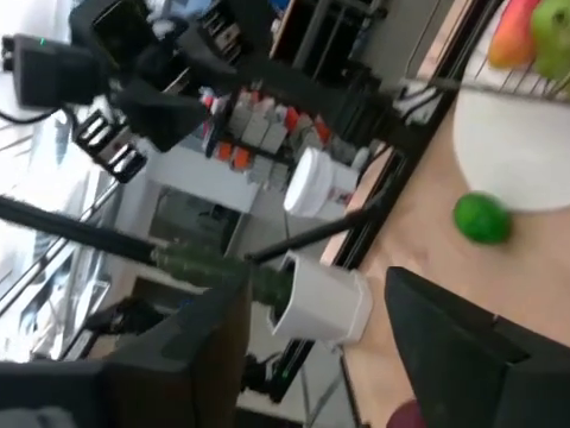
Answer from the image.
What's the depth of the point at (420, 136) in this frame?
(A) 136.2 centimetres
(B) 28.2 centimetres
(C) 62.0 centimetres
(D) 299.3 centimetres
C
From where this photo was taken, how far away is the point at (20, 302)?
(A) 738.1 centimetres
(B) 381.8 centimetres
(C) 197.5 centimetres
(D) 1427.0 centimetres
B
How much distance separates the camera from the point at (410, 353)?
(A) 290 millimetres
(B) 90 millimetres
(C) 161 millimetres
B
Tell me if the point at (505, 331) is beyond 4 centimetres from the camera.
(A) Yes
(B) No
A
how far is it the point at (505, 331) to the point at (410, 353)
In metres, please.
0.027 metres
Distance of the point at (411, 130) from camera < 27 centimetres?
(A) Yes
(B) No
B
